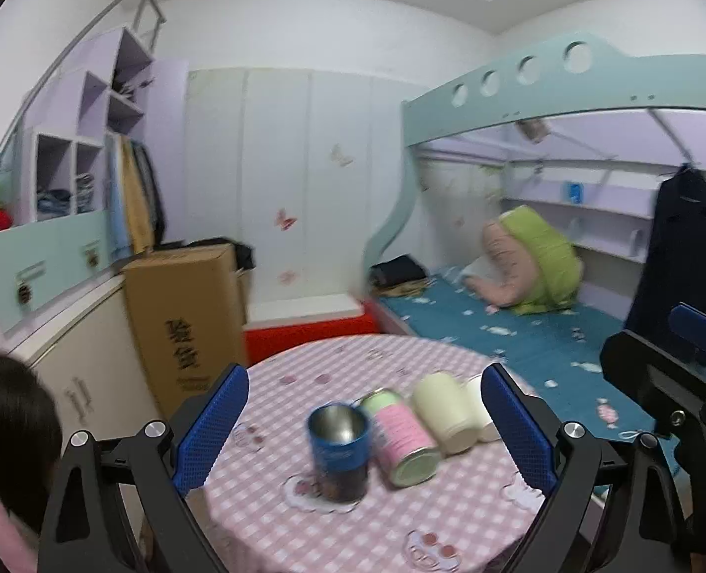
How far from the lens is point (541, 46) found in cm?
66.0

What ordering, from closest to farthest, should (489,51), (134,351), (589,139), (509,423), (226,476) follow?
1. (509,423)
2. (226,476)
3. (134,351)
4. (589,139)
5. (489,51)

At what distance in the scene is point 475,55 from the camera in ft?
5.85

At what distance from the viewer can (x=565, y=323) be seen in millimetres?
1299

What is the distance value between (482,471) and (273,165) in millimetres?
1736

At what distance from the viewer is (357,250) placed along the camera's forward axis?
6.329ft

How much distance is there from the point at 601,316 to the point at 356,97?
1.99 meters

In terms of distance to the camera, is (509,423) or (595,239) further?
(595,239)

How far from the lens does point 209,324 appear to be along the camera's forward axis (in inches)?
42.19

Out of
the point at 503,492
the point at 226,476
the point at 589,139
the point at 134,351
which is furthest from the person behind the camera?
the point at 589,139

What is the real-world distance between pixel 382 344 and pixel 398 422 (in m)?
0.33

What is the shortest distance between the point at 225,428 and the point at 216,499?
0.30 m

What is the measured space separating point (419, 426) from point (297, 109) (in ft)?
5.84

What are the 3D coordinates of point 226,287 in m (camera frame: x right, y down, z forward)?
(-0.480, 0.006, 1.095)

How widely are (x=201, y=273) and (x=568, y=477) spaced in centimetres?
112.8

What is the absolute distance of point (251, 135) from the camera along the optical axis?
5.048 feet

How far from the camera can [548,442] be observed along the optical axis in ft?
0.21

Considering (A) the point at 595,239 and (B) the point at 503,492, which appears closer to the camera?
(B) the point at 503,492

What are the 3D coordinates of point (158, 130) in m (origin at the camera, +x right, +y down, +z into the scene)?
(-1.090, -0.853, 1.280)

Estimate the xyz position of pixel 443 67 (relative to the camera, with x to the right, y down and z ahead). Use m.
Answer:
(0.653, -1.608, 1.749)

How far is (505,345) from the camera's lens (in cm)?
116.4

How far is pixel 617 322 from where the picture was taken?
4.030ft

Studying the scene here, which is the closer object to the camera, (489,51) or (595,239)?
(595,239)
